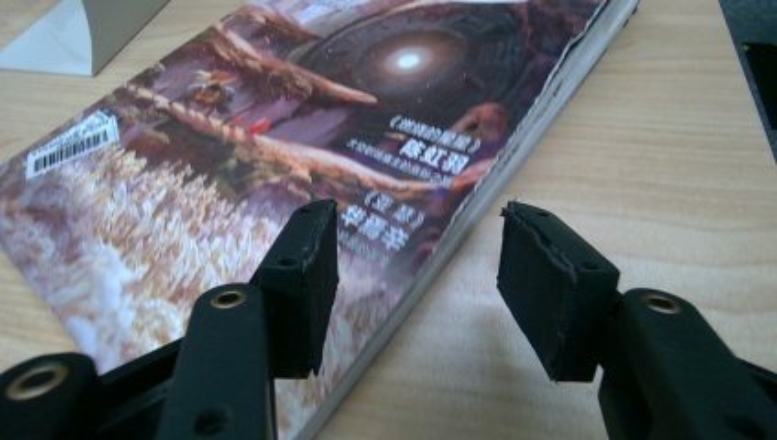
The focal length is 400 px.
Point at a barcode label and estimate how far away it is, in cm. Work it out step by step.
Location: (92, 134)
Opposite edges: (27, 161), (116, 122)
Span in the image = sqrt((116 - 27)^2 + (161 - 122)^2) = 97 px
Actual span ≈ 4.3 cm
Depth = focal length * actual span / span in the image = 400 * 4.3 / 97 = 17.7 cm
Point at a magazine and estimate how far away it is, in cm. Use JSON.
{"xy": [376, 105], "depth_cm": 16.1}
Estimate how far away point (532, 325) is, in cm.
8.2
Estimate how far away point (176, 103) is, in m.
0.185
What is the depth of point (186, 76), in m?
0.196
